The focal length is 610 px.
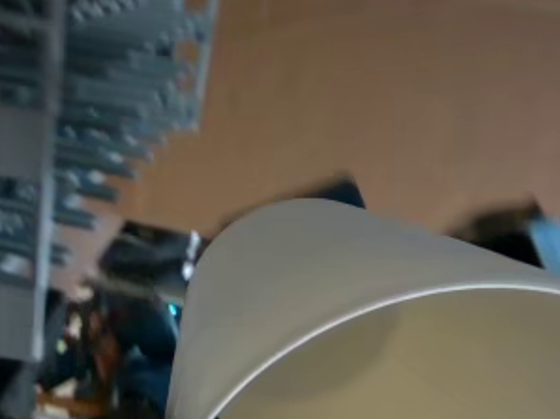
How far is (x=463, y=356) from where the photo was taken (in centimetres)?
14.4

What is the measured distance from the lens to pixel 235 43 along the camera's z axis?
88.5cm

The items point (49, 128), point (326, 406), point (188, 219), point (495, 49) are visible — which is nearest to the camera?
point (326, 406)

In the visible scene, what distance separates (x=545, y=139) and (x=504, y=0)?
0.197 m

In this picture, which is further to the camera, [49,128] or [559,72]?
[559,72]

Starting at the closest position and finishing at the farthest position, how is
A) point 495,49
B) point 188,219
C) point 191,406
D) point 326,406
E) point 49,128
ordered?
point 191,406, point 326,406, point 49,128, point 495,49, point 188,219

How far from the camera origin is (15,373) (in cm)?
47.7

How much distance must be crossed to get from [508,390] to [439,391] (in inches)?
0.61

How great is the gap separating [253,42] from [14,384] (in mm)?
595

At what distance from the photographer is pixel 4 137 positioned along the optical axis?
0.262 meters

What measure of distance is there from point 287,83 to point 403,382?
0.783 m

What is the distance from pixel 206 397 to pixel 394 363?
83 mm

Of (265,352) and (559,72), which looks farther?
(559,72)

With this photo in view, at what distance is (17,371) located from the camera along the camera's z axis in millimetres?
480

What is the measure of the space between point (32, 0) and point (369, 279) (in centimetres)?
21.5

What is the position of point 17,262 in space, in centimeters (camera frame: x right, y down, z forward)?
(-13.3, 2.7, 29.0)

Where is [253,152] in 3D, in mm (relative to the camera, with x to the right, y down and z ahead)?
(-43, -87, 934)

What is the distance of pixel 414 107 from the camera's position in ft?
2.987

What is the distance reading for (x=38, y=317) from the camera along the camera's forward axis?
302 millimetres

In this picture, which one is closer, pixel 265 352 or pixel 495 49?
pixel 265 352

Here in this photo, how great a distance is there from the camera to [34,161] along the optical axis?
267mm

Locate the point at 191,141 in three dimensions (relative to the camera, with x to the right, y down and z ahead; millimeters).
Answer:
(-137, -105, 929)

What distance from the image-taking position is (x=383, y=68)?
2.937 ft
